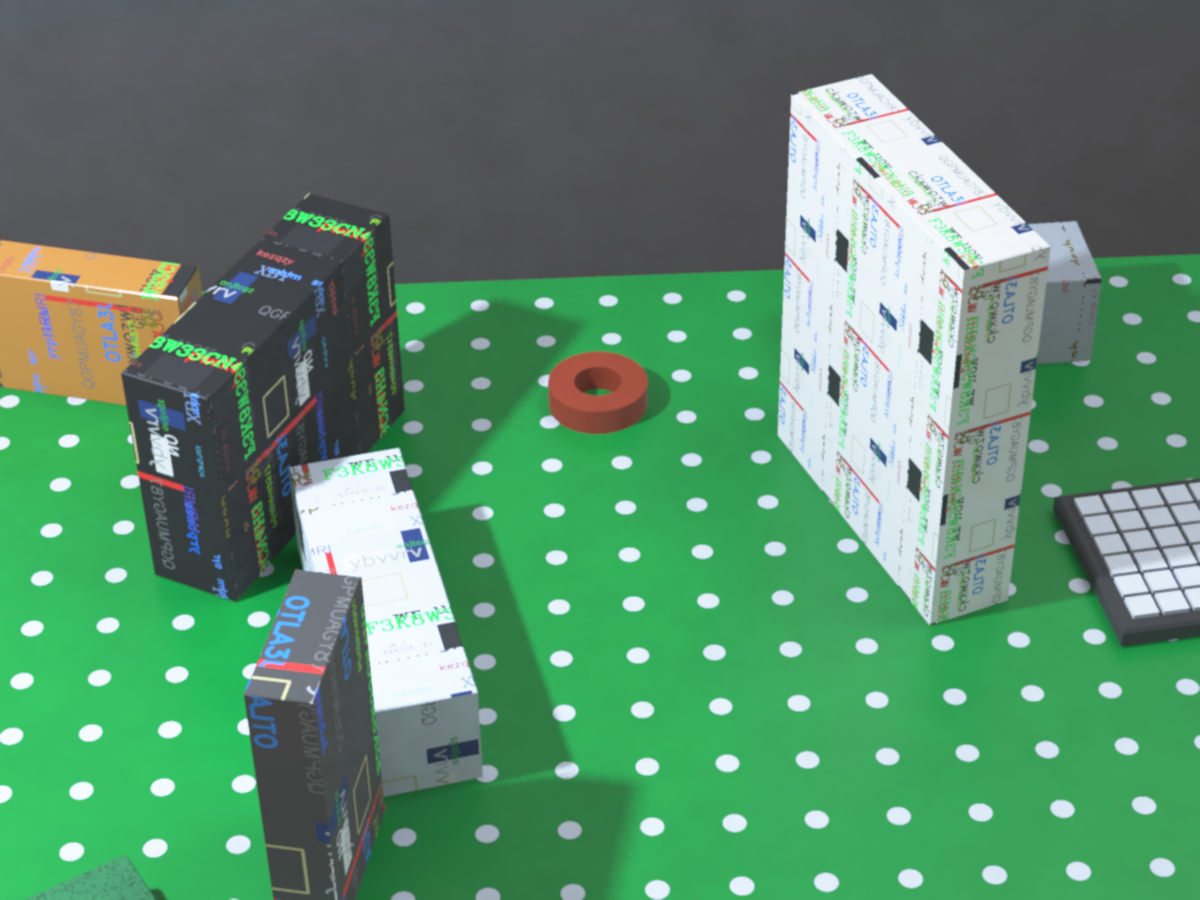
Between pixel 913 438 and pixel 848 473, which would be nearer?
pixel 913 438

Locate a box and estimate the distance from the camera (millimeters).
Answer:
(908, 343), 1424 millimeters

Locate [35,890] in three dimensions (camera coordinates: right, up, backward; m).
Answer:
(-0.307, -0.240, -1.347)

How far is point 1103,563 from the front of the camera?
152.2 centimetres

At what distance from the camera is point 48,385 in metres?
1.688

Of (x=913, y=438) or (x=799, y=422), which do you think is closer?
(x=913, y=438)

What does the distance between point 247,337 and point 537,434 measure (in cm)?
25.3

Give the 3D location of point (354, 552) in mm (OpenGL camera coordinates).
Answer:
(-145, -60, -1457)

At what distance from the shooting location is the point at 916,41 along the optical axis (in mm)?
1950

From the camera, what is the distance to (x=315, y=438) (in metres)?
1.564

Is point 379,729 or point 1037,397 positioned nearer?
point 379,729

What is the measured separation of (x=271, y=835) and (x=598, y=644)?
0.944ft

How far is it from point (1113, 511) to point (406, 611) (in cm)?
45.9

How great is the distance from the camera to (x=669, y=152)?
2.003 meters

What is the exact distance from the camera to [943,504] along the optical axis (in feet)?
4.727

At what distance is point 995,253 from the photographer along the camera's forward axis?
1347 millimetres

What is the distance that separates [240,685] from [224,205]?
2.133ft

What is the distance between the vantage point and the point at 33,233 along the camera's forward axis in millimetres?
2024
